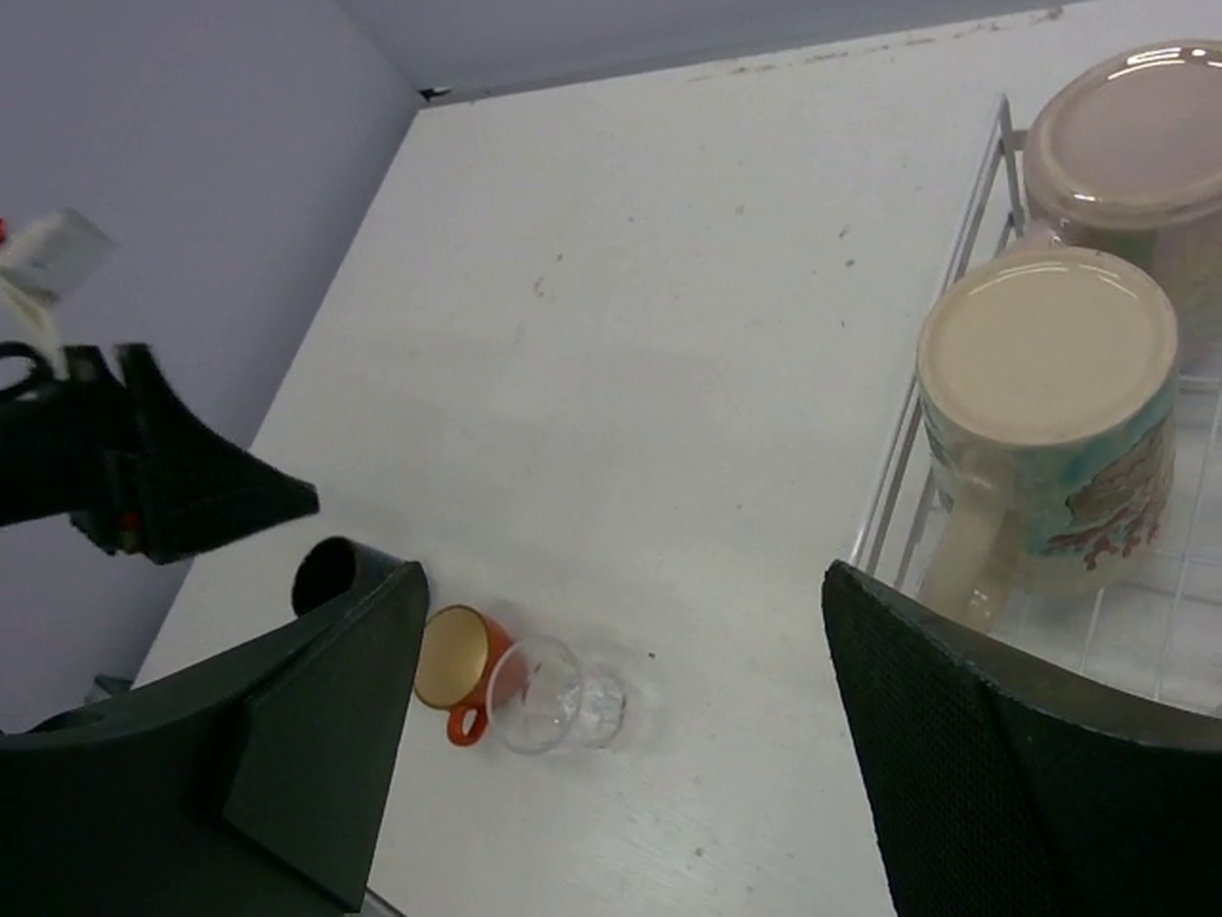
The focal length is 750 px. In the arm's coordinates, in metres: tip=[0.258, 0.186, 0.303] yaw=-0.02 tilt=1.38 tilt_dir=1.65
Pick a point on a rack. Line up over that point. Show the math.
Rack: at (1142, 635)
Going straight down, the gripper lands at: (905, 739)
Gap right in the image ≈ 0.113 m
Gap up in the image ≈ 0.037 m
Image right, in the arm's axes = (cos(yaw), sin(yaw)) = (cos(-0.02), sin(-0.02)) = (1.000, -0.020)
Image up, in the arm's axes = (-sin(yaw), cos(yaw)) = (0.020, 1.000)
Move = gap right × image right + gap up × image up = 0.113 × (1.000, -0.020) + 0.037 × (0.020, 1.000) = (0.114, 0.035) m
New position = tip + move = (0.258, 0.186) + (0.114, 0.035) = (0.372, 0.221) m
Length of the move = √(0.114² + 0.035²) = 0.119 m
Lined up to begin with (within 0.02 m)? 0.119 ≥ 0.02, so no
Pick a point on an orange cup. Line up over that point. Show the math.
Orange cup: at (464, 644)
Going straight down, the gripper lands at: (905, 739)
Gap right in the image ≈ -0.241 m
Gap up in the image ≈ 0.066 m
Image right, in the arm's axes = (cos(yaw), sin(yaw)) = (cos(-0.02), sin(-0.02)) = (1.000, -0.020)
Image up, in the arm's axes = (-sin(yaw), cos(yaw)) = (0.020, 1.000)
Move = gap right × image right + gap up × image up = -0.241 × (1.000, -0.020) + 0.066 × (0.020, 1.000) = (-0.240, 0.071) m
New position = tip + move = (0.258, 0.186) + (-0.240, 0.071) = (0.018, 0.257) m
Length of the move = √((-0.240)² + 0.071²) = 0.250 m
Lined up to begin with (within 0.02 m)? 0.250 ≥ 0.02, so no
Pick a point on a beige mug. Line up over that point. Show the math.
Beige mug: at (1045, 352)
Going straight down, the gripper lands at: (905, 739)
Gap right in the image ≈ 0.092 m
Gap up in the image ≈ 0.087 m
Image right, in the arm's axes = (cos(yaw), sin(yaw)) = (cos(-0.02), sin(-0.02)) = (1.000, -0.020)
Image up, in the arm's axes = (-sin(yaw), cos(yaw)) = (0.020, 1.000)
Move = gap right × image right + gap up × image up = 0.092 × (1.000, -0.020) + 0.087 × (0.020, 1.000) = (0.094, 0.085) m
New position = tip + move = (0.258, 0.186) + (0.094, 0.085) = (0.352, 0.271) m
Length of the move = √(0.094² + 0.085²) = 0.127 m
Lined up to begin with (within 0.02 m)? 0.127 ≥ 0.02, so no
